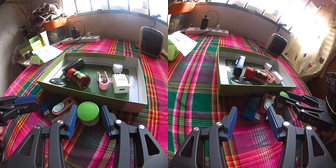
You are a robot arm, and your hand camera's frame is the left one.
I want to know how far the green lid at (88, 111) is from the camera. Around 11.3 cm
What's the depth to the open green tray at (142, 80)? Around 13.3 cm
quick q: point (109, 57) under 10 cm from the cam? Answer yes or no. No
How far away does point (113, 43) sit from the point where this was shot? Around 37.7 cm
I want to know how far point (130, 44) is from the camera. Around 36.4 cm
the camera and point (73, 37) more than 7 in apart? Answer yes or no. Yes
